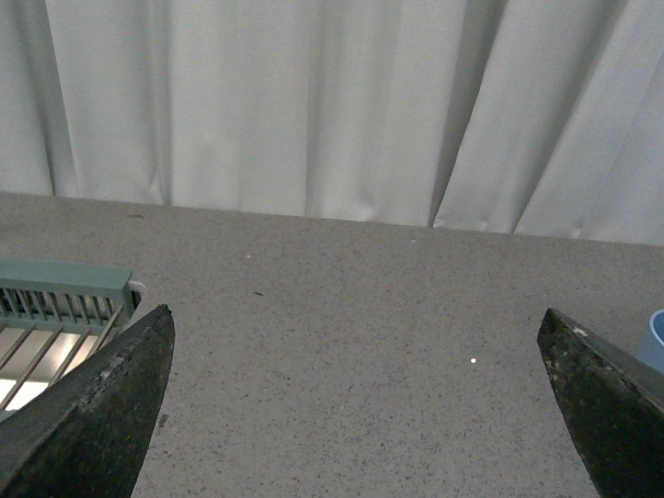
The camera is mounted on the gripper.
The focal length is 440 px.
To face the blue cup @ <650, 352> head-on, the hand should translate 28.9 centimetres to the right and 20.6 centimetres down.
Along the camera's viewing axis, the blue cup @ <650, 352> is 38.1 centimetres out.
